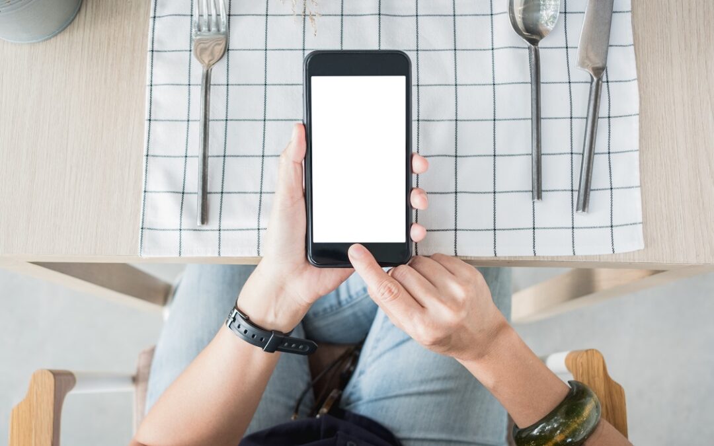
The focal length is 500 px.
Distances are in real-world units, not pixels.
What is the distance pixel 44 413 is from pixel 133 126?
0.34m

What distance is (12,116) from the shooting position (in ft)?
1.85

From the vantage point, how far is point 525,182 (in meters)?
0.55

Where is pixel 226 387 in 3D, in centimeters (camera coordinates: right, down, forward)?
(-15, 19, 58)

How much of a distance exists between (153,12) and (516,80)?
43 cm

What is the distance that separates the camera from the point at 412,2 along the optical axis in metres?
0.58

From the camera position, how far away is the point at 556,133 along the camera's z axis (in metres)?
0.55

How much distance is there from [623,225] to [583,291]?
0.32 metres

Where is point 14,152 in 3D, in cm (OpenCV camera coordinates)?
(-39, -8, 56)

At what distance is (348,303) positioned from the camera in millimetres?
725

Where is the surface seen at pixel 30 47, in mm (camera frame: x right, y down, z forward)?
(-377, -203, 573)

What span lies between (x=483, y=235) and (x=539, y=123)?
14 centimetres

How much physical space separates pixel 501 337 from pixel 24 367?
1122mm

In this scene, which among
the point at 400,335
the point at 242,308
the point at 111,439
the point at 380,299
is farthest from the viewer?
the point at 111,439

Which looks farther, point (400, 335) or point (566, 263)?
point (400, 335)

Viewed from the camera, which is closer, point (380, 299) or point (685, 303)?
point (380, 299)

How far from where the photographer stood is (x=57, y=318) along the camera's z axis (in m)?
1.16

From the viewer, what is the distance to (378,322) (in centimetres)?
71

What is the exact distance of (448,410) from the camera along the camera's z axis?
65 cm

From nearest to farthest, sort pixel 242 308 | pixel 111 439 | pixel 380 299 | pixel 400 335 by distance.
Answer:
1. pixel 380 299
2. pixel 242 308
3. pixel 400 335
4. pixel 111 439

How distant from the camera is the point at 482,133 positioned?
1.82 ft

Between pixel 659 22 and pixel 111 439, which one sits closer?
pixel 659 22

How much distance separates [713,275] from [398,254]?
102 cm
